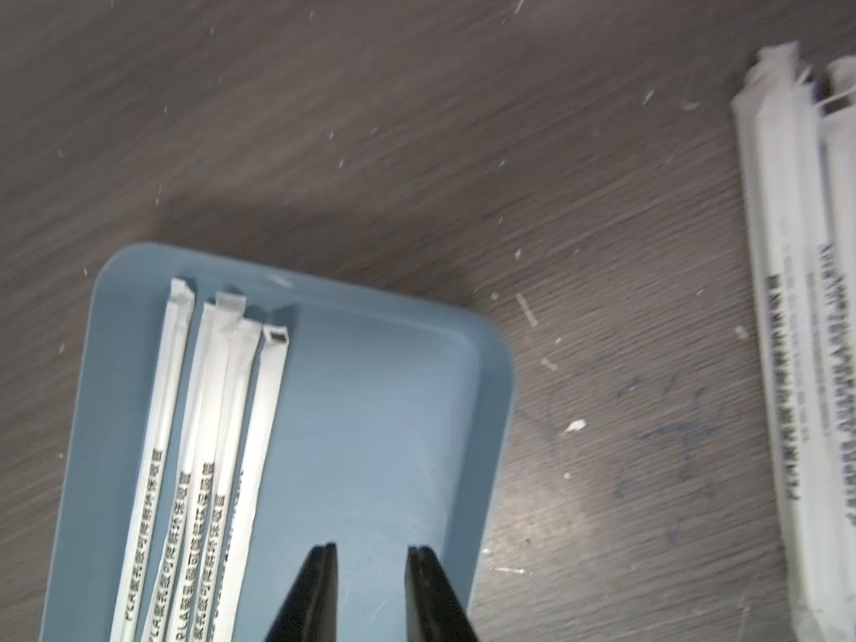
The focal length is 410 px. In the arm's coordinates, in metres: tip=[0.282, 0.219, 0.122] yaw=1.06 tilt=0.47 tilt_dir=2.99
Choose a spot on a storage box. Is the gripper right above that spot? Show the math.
Storage box: at (384, 405)
Where the gripper would land: (425, 435)
Offset right in the picture ≈ -0.020 m
Offset up in the picture ≈ 0.013 m
Picture right, in the arm's axes = (cos(yaw), sin(yaw)) = (cos(1.06), sin(1.06)) = (0.489, 0.872)
Picture up, in the arm's axes = (-sin(yaw), cos(yaw)) = (-0.872, 0.489)
Move = offset right × picture right + offset up × picture up = -0.020 × (0.489, 0.872) + 0.013 × (-0.872, 0.489) = (-0.021, -0.011) m
New position = tip + move = (0.282, 0.219) + (-0.021, -0.011) = (0.261, 0.208) m
Distance to move = √((-0.021)² + (-0.011)²) = 0.024 m
Lined up (within 0.02 m)? 0.024 ≥ 0.02, so no
